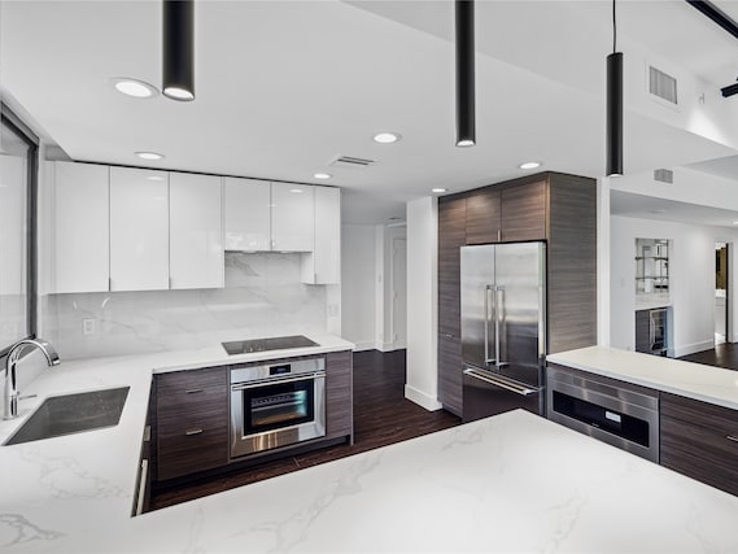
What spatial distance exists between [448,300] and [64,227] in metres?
3.11

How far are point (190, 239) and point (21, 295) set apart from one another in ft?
3.28

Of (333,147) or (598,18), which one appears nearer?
(598,18)

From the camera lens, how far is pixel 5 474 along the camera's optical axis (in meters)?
1.27

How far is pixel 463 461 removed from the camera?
45.1 inches

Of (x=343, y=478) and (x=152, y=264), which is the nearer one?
(x=343, y=478)

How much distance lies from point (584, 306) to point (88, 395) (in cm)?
337

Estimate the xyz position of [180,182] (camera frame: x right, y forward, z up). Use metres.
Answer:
(-1.36, 2.84, 0.68)

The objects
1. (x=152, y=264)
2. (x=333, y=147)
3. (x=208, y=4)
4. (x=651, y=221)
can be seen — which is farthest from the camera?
(x=651, y=221)

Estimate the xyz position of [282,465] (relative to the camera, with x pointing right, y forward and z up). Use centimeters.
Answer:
(-65, 292, -140)

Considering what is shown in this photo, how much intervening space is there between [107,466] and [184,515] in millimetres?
616

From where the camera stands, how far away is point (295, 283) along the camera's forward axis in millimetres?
3539

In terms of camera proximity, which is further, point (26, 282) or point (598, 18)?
point (26, 282)

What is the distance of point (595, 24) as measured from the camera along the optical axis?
62.7 inches

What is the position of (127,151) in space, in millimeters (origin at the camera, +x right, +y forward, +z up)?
(-1438, 2347, 751)

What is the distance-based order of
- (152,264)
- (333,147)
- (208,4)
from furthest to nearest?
(152,264) > (333,147) > (208,4)

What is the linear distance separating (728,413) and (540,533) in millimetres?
1751

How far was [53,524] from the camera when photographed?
101 cm

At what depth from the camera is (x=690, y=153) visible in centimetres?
236

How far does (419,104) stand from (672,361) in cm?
245

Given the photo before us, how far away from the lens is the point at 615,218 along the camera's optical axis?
5.65 m

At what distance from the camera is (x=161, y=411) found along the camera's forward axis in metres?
2.53

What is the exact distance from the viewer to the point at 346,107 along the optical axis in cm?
167
